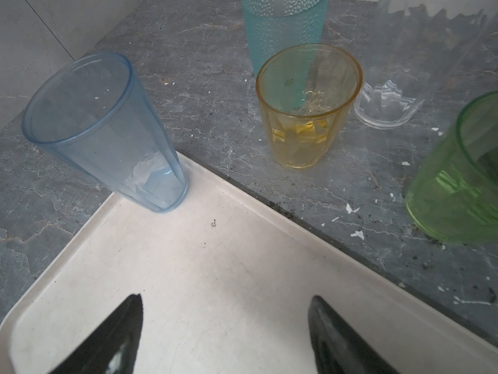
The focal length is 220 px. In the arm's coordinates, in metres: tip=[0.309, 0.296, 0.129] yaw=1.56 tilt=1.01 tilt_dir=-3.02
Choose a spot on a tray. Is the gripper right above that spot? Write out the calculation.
Tray: at (226, 270)
Where the gripper would land: (249, 310)
Error right in the picture ≈ -0.020 m
Error up in the picture ≈ 0.033 m
Picture right, in the arm's axes = (cos(yaw), sin(yaw)) = (cos(1.56), sin(1.56)) = (0.011, 1.000)
Picture up, in the arm's axes = (-sin(yaw), cos(yaw)) = (-1.000, 0.011)
Move = error right × picture right + error up × picture up = -0.020 × (0.011, 1.000) + 0.033 × (-1.000, 0.011) = (-0.033, -0.020) m
Goal = tip + move = (0.309, 0.296) + (-0.033, -0.020) = (0.276, 0.276) m
Length of the move = √((-0.033)² + (-0.020)²) = 0.039 m
Lined up (within 0.02 m)? 0.039 ≥ 0.02, so no
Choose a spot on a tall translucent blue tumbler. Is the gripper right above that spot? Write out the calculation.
Tall translucent blue tumbler: at (82, 104)
Where the gripper would land: (249, 310)
Error right in the picture ≈ -0.121 m
Error up in the picture ≈ 0.142 m
Picture right, in the arm's axes = (cos(yaw), sin(yaw)) = (cos(1.56), sin(1.56)) = (0.011, 1.000)
Picture up, in the arm's axes = (-sin(yaw), cos(yaw)) = (-1.000, 0.011)
Move = error right × picture right + error up × picture up = -0.121 × (0.011, 1.000) + 0.142 × (-1.000, 0.011) = (-0.143, -0.119) m
Goal = tip + move = (0.309, 0.296) + (-0.143, -0.119) = (0.166, 0.177) m
Length of the move = √((-0.143)² + (-0.119)²) = 0.186 m
Lined up (within 0.02 m)? 0.186 ≥ 0.02, so no
